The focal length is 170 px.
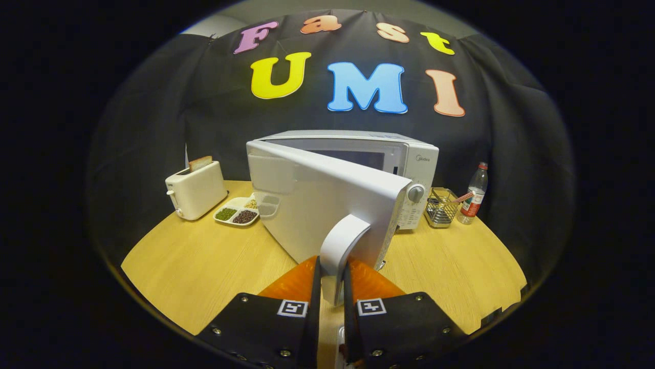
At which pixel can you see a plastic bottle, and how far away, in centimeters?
[472,208], 36.9 centimeters

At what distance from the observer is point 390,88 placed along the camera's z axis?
0.556 meters

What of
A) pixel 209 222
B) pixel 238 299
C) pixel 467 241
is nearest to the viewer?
pixel 238 299

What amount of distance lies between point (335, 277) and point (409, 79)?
0.825 metres

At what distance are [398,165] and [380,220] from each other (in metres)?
0.235

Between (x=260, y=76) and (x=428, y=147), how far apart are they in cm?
81.4

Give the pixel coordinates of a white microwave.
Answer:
(404,154)

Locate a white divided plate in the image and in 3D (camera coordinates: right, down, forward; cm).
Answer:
(237, 211), at (-30.1, 7.4, 46.7)

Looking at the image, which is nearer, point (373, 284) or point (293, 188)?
point (373, 284)

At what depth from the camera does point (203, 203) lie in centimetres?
43.5

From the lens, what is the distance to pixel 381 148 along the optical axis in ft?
0.988

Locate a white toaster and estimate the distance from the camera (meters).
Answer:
[196, 189], 0.395 meters

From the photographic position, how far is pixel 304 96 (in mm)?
618

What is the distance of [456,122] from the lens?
535mm

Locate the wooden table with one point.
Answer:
(194, 266)

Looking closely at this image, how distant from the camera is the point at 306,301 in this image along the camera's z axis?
74mm

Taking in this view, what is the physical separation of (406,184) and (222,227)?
0.487 metres

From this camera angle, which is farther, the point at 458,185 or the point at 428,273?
the point at 458,185

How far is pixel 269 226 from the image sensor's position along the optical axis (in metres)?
0.335

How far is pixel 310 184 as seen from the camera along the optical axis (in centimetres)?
16.3

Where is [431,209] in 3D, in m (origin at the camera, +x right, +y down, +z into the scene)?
(0.292, 0.062, 0.433)

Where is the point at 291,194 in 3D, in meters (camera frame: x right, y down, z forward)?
(-0.049, 0.005, 0.200)

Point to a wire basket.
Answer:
(441, 207)
